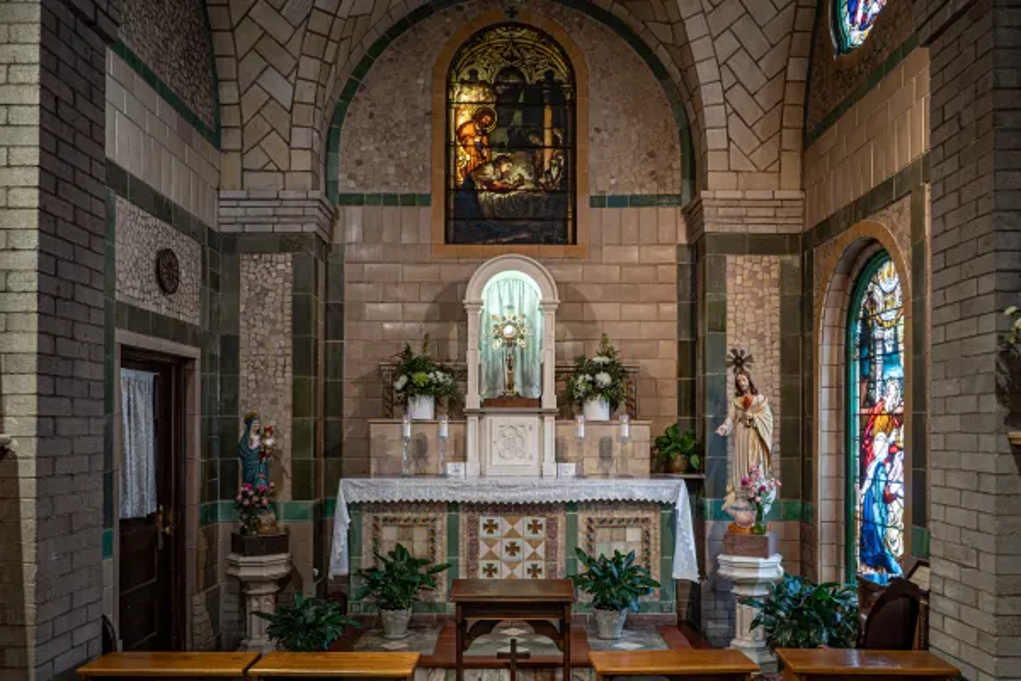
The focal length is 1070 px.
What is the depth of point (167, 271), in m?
8.500
